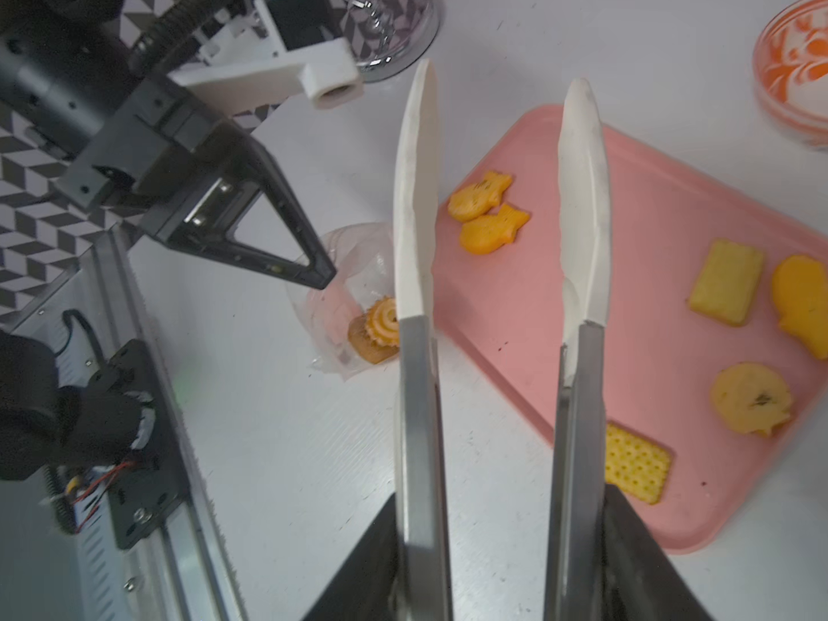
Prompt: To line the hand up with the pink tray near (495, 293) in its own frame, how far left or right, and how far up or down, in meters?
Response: Right 0.013 m / down 0.058 m

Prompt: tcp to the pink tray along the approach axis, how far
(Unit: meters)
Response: 0.223 m

